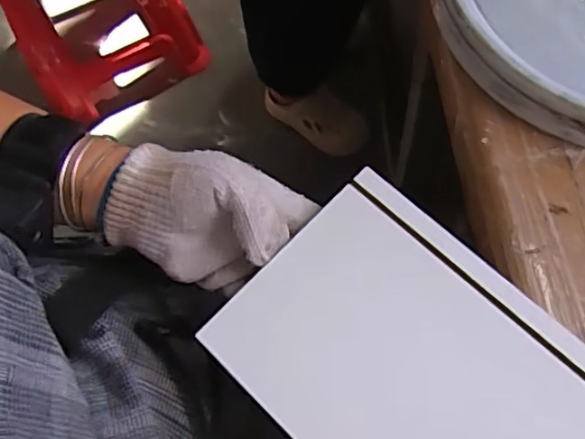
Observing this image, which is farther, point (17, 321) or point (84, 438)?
point (84, 438)

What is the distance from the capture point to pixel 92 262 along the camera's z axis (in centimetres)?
42.1

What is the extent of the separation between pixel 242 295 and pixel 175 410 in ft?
0.246

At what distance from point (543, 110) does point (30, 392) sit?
0.334 metres

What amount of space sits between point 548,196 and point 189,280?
0.788 ft

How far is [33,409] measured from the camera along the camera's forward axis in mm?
236

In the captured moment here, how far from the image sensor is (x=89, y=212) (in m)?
0.363

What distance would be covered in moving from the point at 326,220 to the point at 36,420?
17.8cm

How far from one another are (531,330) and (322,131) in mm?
922

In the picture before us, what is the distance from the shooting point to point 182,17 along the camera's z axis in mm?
1298

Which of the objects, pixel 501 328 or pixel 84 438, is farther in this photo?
pixel 501 328

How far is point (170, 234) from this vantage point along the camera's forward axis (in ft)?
1.147

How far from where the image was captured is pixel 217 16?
152.1cm

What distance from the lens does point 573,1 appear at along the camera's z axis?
0.408 metres

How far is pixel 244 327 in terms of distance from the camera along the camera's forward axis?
33.3 centimetres

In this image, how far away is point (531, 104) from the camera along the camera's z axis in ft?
1.235

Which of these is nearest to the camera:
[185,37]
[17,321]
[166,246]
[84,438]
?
[17,321]

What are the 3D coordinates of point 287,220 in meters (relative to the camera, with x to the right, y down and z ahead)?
(-0.001, 0.000, 0.349)

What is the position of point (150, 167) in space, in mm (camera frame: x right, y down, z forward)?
(-81, -32, 344)

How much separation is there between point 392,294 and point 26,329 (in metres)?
0.184

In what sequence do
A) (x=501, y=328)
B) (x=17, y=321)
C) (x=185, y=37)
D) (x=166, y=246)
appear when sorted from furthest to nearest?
1. (x=185, y=37)
2. (x=166, y=246)
3. (x=501, y=328)
4. (x=17, y=321)

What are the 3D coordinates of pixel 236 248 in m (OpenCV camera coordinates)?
(-0.032, 0.016, 0.356)
